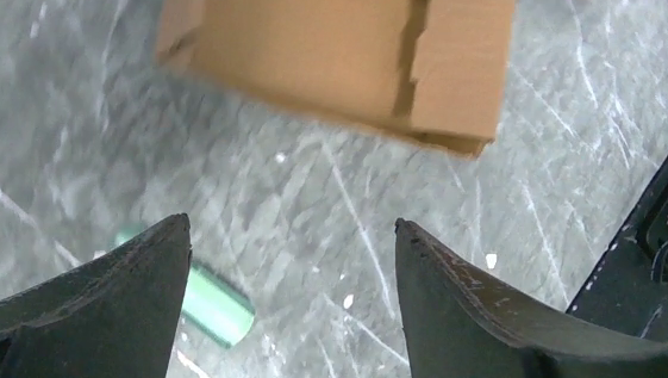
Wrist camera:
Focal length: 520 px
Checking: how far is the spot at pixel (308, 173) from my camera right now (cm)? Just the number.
30.5

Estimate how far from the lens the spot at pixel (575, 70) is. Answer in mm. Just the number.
387

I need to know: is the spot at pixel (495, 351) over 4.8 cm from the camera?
Yep.

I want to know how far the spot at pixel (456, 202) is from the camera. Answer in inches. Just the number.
13.5

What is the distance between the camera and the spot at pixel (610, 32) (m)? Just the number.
0.403

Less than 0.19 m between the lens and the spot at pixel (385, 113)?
Nope.

